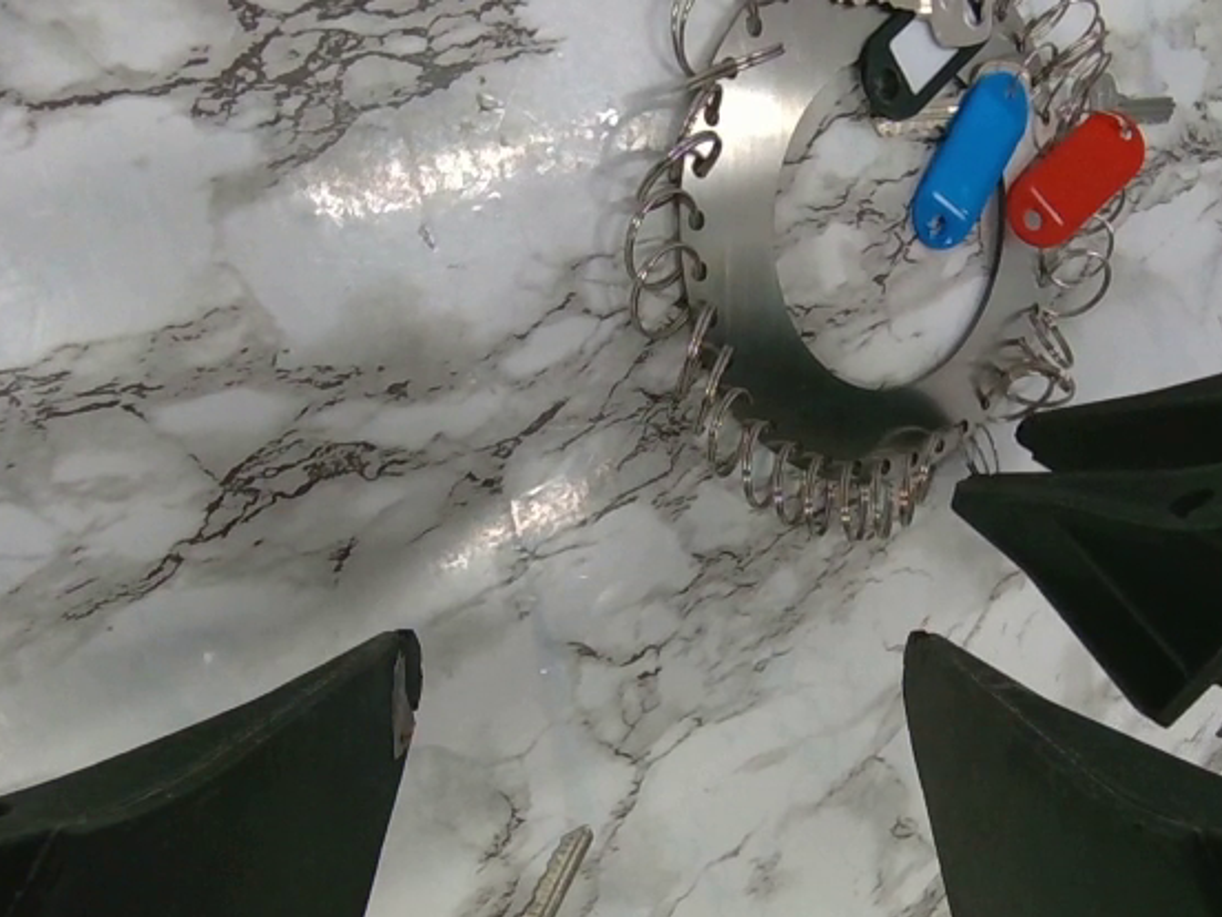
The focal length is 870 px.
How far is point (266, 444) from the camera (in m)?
0.17
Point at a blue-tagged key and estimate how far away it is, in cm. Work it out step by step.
Location: (990, 122)
Edges: (927, 244), (1014, 76)
Size in the image = sqrt((1014 - 927)^2 + (244 - 76)^2) = 189 px
Physical size: about 4.9 cm
Depth = focal length * physical size / size in the image = 870 * 4.9 / 189 = 22.6 cm
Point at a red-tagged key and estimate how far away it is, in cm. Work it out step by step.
Location: (1094, 165)
Edges: (1017, 233), (1134, 122)
Size in the image = sqrt((1134 - 1017)^2 + (233 - 122)^2) = 161 px
Physical size: about 5.0 cm
Depth = focal length * physical size / size in the image = 870 * 5.0 / 161 = 27.0 cm
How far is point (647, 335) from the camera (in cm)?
20.4
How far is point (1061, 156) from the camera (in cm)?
25.1
